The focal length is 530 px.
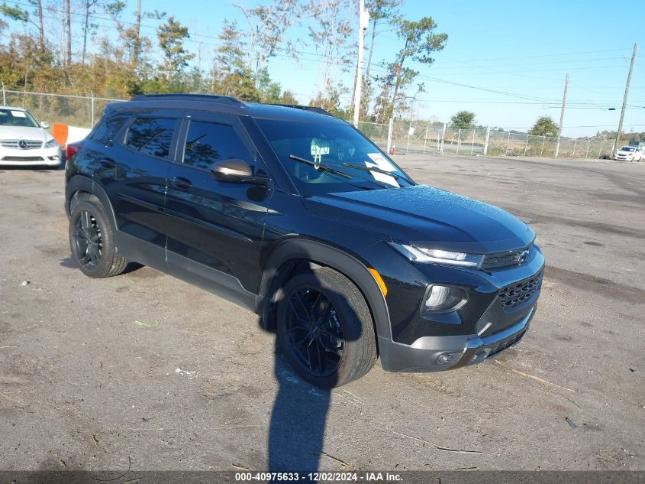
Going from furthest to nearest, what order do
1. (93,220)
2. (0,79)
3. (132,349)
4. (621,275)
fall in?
1. (0,79)
2. (621,275)
3. (93,220)
4. (132,349)

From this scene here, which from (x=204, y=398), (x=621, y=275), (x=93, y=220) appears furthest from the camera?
(x=621, y=275)

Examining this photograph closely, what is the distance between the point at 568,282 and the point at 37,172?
39.7ft

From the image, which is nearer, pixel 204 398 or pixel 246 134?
pixel 204 398

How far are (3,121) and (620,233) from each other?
14.1 meters

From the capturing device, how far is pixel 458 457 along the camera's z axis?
9.62 feet

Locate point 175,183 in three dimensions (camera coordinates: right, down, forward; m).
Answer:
(-1.19, -0.47, 4.31)

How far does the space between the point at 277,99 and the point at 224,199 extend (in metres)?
37.7

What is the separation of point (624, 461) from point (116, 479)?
2.72 m

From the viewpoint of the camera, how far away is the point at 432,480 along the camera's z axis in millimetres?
2734

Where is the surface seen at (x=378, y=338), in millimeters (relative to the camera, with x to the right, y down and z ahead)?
(336, 580, 3209)

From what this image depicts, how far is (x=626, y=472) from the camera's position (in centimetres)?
288

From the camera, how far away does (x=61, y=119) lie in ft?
86.2

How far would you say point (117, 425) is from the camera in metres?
3.04

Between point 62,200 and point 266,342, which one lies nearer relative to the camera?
point 266,342

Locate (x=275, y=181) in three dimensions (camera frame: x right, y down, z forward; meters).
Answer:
(-0.33, -0.42, 3.74)

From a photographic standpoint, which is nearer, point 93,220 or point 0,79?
point 93,220

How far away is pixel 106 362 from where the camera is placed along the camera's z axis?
3766 millimetres

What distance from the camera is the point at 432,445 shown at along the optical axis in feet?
9.96

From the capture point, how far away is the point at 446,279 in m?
3.02

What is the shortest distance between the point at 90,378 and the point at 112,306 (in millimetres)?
1348

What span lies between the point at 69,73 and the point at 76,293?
3868 centimetres

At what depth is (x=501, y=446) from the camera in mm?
3055
